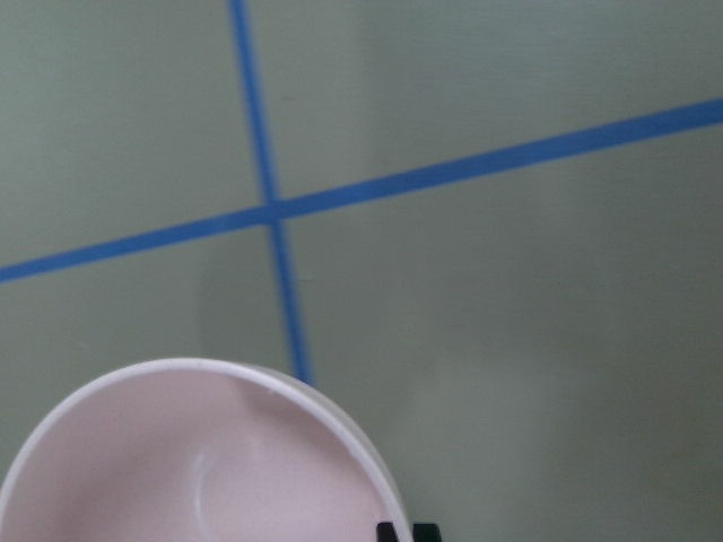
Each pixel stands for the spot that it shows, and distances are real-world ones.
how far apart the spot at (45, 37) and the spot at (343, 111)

0.222 m

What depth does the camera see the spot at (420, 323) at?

0.253 m

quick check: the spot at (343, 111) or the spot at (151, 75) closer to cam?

the spot at (343, 111)

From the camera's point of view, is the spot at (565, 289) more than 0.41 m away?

no

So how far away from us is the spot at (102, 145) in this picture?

0.322 m

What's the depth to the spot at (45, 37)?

0.338 m

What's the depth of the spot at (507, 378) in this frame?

0.239 m

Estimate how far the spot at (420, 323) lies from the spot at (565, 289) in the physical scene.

0.068 m

